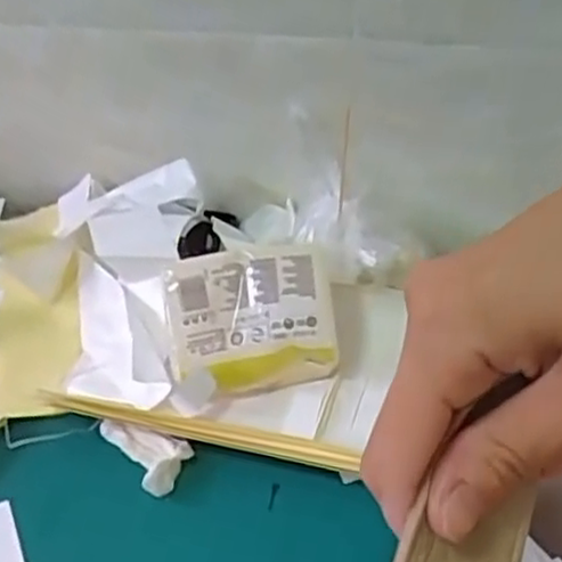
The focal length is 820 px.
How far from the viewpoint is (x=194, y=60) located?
71.7 cm

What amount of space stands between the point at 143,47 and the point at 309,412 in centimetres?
34.9

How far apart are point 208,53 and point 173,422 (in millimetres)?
321

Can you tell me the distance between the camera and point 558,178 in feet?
2.195

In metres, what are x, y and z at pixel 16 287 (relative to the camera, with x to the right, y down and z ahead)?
(-0.229, 0.006, 0.722)

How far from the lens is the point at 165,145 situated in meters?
0.750

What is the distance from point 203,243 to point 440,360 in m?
0.571

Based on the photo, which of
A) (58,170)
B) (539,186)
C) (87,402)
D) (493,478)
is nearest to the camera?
(493,478)

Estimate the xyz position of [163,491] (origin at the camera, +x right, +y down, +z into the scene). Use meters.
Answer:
(-0.078, 0.140, 0.540)

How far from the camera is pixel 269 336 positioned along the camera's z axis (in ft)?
1.946

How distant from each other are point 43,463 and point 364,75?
376 mm

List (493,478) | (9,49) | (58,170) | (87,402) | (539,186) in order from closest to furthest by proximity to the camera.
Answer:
(493,478)
(87,402)
(539,186)
(9,49)
(58,170)

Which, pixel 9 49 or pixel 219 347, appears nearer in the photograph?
pixel 219 347

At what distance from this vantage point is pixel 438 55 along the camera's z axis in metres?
0.638

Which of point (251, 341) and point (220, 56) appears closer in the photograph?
point (251, 341)

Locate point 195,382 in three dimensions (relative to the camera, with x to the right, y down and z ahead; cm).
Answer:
(-6.2, 7.4, 59.5)

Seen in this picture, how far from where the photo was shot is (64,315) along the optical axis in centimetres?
70.2

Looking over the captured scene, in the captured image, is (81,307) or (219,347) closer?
(219,347)

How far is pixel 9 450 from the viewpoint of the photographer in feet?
1.903

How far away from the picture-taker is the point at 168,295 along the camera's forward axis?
1.999ft

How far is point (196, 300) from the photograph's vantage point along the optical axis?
59.4cm

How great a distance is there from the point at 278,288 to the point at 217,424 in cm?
10.8

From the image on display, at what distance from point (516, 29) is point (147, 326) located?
0.359 m
